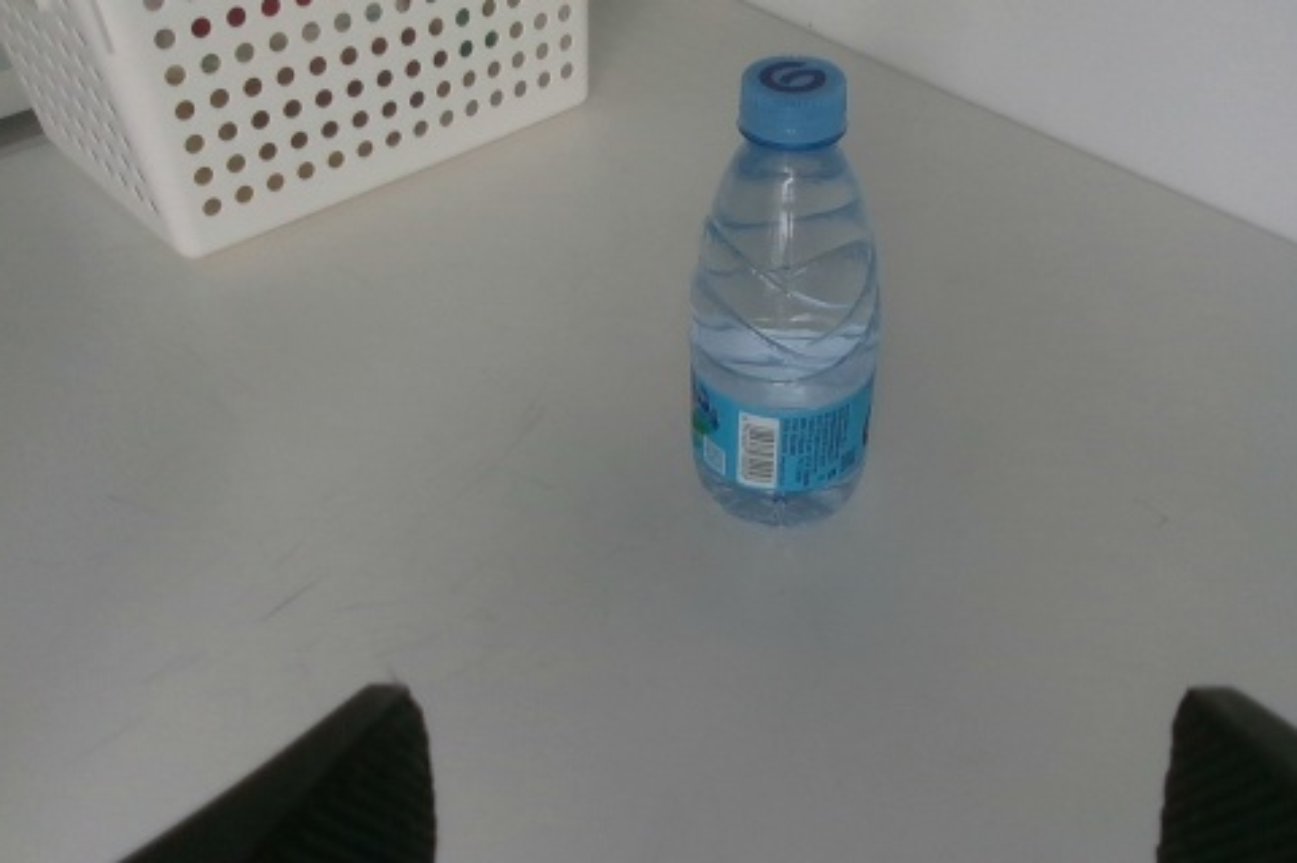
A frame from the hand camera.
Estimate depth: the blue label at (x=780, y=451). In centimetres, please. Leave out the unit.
42.6
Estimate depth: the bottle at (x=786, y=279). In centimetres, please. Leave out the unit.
38.4
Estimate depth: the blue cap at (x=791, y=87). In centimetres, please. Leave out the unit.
35.6
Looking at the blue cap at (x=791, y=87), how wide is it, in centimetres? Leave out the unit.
3.1
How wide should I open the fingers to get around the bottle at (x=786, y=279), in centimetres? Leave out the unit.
6.1
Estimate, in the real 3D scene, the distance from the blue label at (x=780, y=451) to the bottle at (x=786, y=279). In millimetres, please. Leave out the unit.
69
